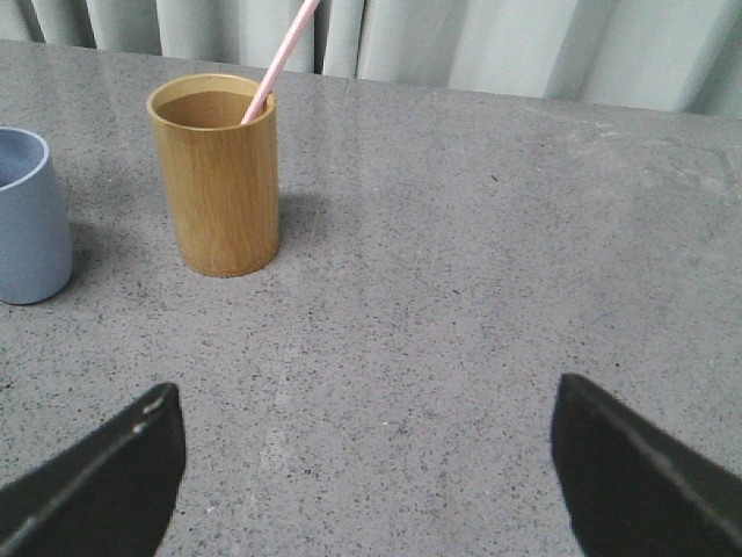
The axial distance from the jaws to the bamboo cup at (217, 161) is 10.5 in.
To grasp the blue cup at (35, 226), the jaws have to slide left.
The side of the gripper that the bamboo cup at (217, 161) is on is the left.
In the gripper's forward direction, the gap from the tips to the blue cup at (35, 226) measures 9.9 in.
